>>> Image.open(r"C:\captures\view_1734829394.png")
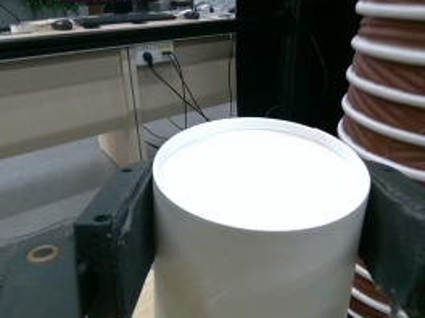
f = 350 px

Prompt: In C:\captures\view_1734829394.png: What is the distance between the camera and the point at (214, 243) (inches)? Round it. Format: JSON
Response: {"result_in": 3}

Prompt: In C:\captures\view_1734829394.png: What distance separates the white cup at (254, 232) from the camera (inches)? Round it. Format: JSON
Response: {"result_in": 3}

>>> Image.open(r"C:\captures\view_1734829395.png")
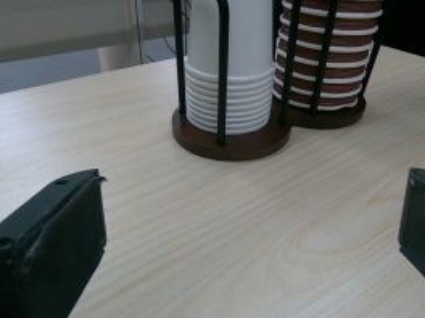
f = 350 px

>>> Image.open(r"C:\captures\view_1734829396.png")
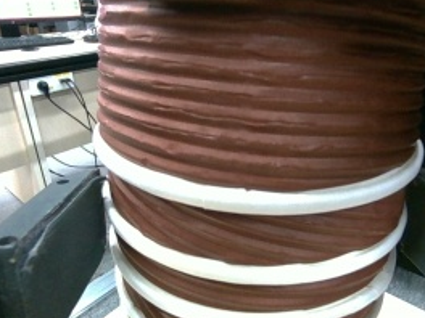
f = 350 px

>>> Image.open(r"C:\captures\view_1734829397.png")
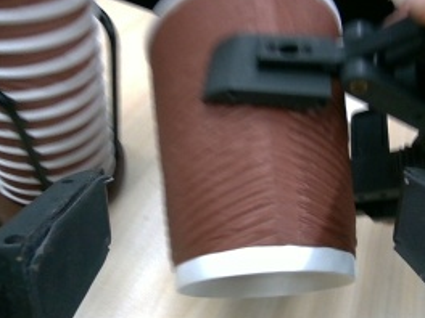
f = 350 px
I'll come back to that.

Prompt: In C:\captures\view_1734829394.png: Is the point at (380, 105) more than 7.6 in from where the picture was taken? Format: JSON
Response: {"result": false}

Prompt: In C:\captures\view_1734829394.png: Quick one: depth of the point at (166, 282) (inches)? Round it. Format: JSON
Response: {"result_in": 3}

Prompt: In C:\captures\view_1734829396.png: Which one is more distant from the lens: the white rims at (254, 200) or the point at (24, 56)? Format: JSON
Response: {"result": "point at (24, 56)"}

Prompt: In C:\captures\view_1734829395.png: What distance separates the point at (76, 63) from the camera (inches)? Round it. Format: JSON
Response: {"result_in": 88}

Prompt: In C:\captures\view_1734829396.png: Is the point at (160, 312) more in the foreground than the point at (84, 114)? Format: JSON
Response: {"result": true}

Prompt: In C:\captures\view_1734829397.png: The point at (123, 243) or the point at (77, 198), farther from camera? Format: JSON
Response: {"result": "point at (123, 243)"}

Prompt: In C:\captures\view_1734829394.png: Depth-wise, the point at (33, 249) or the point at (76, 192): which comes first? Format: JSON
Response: {"result": "point at (33, 249)"}

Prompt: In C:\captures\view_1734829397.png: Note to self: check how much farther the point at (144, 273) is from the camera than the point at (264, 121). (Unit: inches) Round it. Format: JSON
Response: {"result_in": 5}

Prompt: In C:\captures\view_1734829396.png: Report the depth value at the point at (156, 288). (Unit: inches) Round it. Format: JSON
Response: {"result_in": 3}

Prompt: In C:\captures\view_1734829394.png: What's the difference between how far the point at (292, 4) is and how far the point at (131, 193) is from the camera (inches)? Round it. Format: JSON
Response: {"result_in": 44}

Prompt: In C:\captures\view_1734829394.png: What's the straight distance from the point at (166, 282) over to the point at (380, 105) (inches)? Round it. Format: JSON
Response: {"result_in": 4}

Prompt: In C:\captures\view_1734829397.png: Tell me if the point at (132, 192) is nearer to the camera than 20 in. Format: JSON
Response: {"result": true}

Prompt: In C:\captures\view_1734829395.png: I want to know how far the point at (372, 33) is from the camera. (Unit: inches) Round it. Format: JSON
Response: {"result_in": 11}

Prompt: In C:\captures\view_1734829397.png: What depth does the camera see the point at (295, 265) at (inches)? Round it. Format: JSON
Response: {"result_in": 4}

